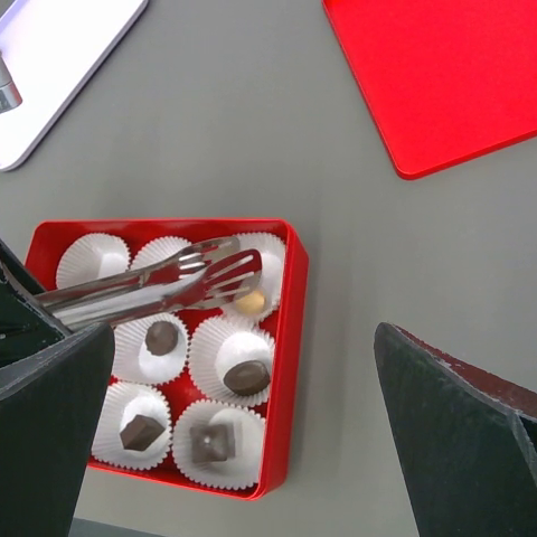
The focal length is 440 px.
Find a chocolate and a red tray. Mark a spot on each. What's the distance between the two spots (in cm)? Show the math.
Chocolate: at (247, 379), depth ≈ 34.5 cm
Red tray: at (54, 237), depth ≈ 42.1 cm
Offset in the image plane ≈ 22.2 cm
Depth offset = 42.1 - 34.5 = 7.6 cm
Straight-line distance = sqrt(offset in the image plane^2 + depth offset^2) = sqrt(22.2^2 + 7.6^2) = 23.5 cm
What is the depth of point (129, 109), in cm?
50.5
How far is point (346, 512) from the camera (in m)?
0.315
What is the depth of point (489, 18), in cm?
40.2
